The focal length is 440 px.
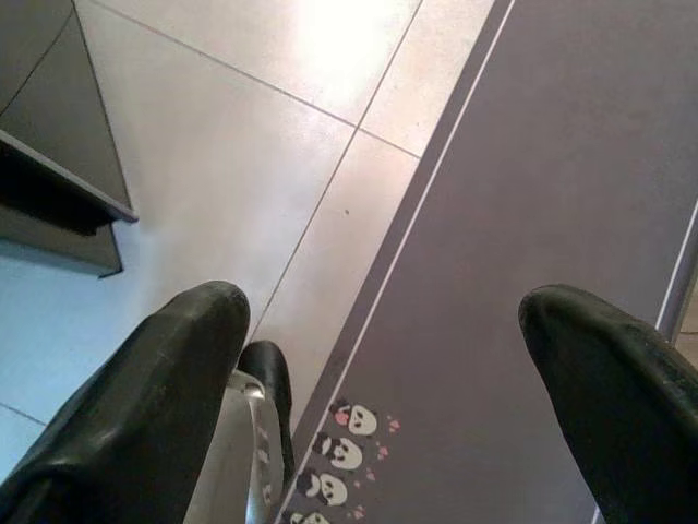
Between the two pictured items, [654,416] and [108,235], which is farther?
[108,235]

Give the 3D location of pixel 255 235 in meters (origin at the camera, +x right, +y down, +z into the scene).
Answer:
(-0.134, -0.033, 0.638)

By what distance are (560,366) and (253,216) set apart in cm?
58.7

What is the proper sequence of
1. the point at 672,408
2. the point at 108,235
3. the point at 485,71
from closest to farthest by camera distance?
the point at 672,408
the point at 108,235
the point at 485,71

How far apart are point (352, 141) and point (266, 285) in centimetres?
25.1

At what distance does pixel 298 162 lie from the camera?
658 millimetres

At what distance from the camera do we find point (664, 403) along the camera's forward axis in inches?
2.39

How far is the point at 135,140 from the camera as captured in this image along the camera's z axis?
0.64 metres

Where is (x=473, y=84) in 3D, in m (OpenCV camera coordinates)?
(0.201, -0.279, 0.710)

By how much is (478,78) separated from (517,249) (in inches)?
11.17

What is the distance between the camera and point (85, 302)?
1.999 feet

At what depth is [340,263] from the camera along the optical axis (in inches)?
25.34

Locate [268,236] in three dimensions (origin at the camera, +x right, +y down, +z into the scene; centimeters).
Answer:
(-11.6, -3.1, 63.9)

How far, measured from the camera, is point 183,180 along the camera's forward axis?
0.64 m

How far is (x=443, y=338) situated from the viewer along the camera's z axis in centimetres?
65.4

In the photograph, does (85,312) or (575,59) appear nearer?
(85,312)

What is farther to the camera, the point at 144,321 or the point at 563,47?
the point at 563,47

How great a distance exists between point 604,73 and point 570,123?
11.2cm

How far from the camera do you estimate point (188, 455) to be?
0.07 meters

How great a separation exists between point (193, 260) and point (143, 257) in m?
0.07

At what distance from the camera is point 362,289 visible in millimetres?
645

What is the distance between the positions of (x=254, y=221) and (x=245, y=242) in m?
0.03

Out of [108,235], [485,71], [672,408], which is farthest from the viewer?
[485,71]
